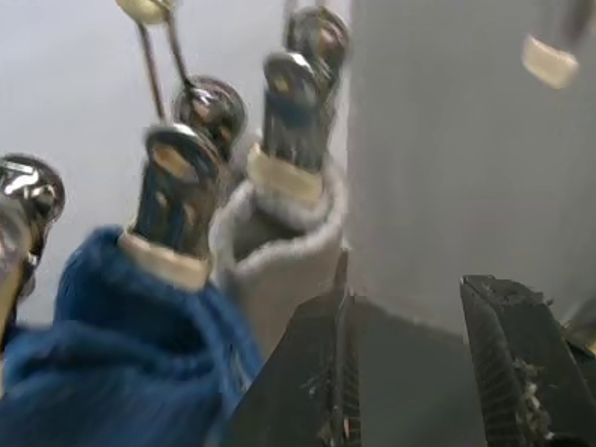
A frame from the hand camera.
- How far does the camera sit from point (491, 299)?
(A) 8.4 centimeters
(B) 4.6 centimeters
- (A) 8.4 centimeters
- So how far away from us is point (534, 400) in this picture?
(A) 17.6 centimeters
(B) 6.5 centimeters
(C) 3.9 centimeters
(D) 10.6 centimeters
- (B) 6.5 centimeters
- From where this photo was taken, how far away is point (338, 299)?
(A) 5.2 centimeters
(B) 9.3 centimeters
- (B) 9.3 centimeters
